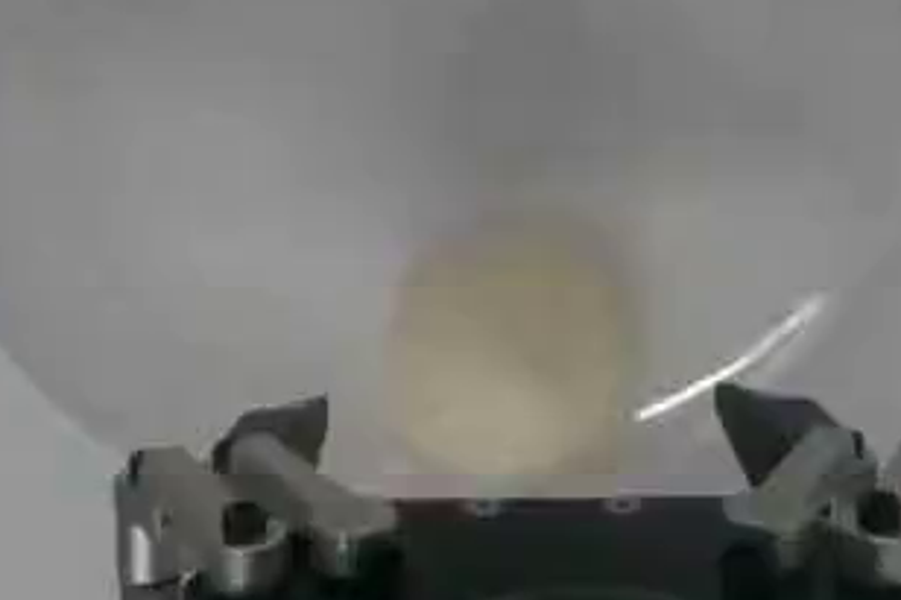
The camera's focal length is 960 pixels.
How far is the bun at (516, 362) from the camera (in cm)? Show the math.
Physical size ~ 9.0 cm
Edges: (516, 218), (516, 475)
Size in pixels = 475 - 218 = 257 px
Distance from the camera = focal length * physical size / size in pixels = 960 * 9.0 / 257 = 33.6 cm
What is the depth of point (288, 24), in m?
0.284
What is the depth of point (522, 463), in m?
0.328
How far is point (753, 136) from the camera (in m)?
0.321
